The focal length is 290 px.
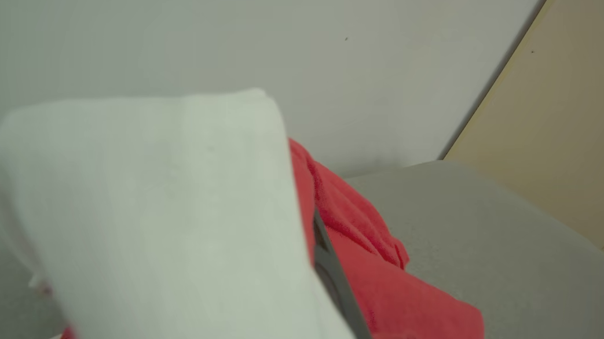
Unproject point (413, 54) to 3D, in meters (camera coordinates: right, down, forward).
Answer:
(0.202, -0.212, 0.533)

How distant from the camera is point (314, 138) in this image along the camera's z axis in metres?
0.522

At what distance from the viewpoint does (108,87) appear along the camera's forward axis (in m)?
0.282

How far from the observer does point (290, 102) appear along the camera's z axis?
44.3 cm

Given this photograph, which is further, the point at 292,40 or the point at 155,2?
the point at 292,40

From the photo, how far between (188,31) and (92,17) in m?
0.087

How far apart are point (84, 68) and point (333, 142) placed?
403 millimetres

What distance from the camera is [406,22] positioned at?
48.0cm

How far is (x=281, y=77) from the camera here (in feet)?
1.332

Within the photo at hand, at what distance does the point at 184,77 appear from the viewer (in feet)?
1.068

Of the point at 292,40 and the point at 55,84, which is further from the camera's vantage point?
the point at 292,40

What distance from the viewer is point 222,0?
0.991 feet

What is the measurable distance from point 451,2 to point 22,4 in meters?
0.591

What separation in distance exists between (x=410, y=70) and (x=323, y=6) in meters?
0.252

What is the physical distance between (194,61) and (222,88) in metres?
0.048

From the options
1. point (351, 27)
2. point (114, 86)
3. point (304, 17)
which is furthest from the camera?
point (351, 27)

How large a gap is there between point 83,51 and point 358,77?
15.14 inches

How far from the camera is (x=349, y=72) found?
47.6 centimetres

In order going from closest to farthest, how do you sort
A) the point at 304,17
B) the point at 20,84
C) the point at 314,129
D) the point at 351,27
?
the point at 20,84 → the point at 304,17 → the point at 351,27 → the point at 314,129

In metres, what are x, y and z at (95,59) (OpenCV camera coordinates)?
(-0.198, -0.106, 0.263)

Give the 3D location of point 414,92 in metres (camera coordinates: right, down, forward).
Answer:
(0.240, -0.166, 0.620)

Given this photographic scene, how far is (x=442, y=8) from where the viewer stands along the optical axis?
506 millimetres

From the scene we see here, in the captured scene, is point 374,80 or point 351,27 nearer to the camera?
point 351,27
